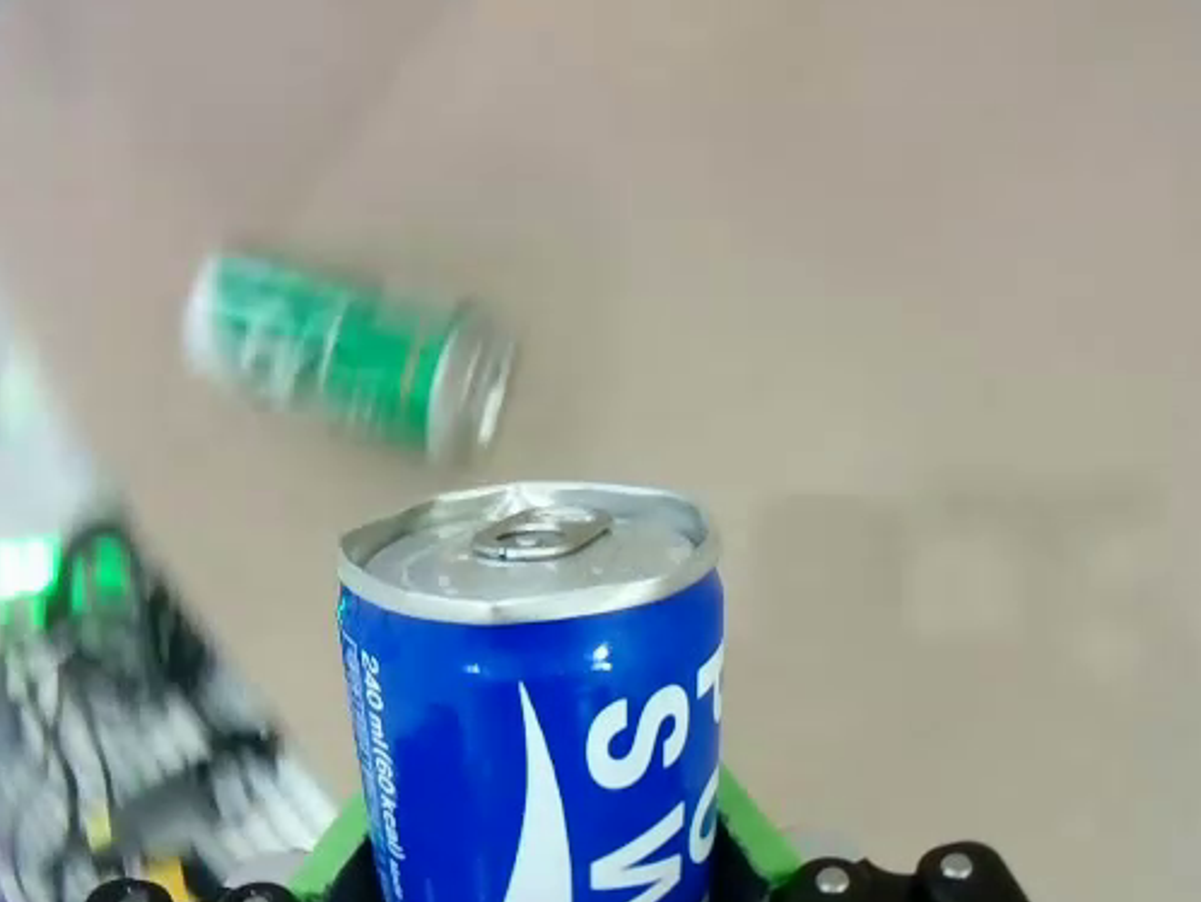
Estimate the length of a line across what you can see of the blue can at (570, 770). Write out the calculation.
Actual span ≈ 4.4 cm
Opposite edges: (362, 770), (717, 770)
Span in the image = 717 - 362 = 355 px
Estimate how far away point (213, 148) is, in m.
0.389
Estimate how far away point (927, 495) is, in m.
0.273
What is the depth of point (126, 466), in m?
0.423
